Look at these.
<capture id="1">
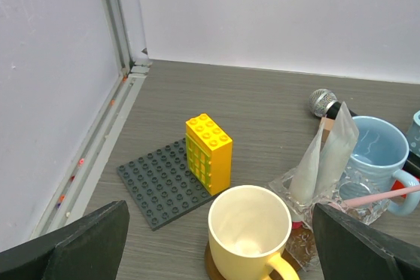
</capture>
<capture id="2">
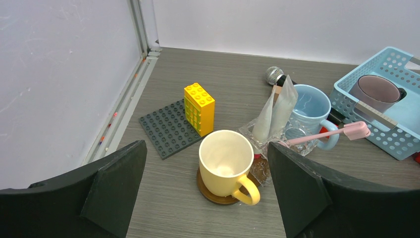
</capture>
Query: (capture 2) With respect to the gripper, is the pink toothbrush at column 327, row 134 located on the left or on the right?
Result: right
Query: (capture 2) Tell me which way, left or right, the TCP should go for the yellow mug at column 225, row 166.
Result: right
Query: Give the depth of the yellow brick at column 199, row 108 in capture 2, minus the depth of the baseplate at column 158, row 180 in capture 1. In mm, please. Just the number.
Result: -80
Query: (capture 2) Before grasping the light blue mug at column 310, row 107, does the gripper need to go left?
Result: No
